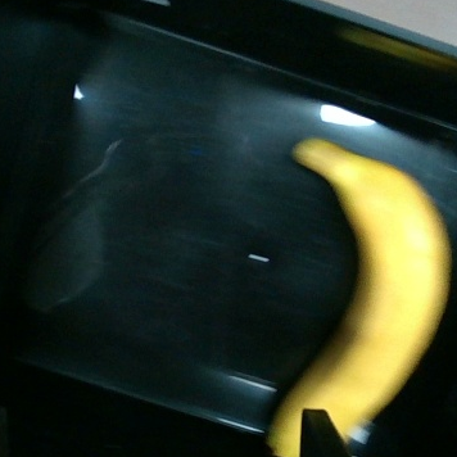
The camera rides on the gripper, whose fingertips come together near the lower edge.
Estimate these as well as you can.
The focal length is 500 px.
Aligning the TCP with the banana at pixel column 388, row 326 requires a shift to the right.
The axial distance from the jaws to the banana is 4.0 inches.
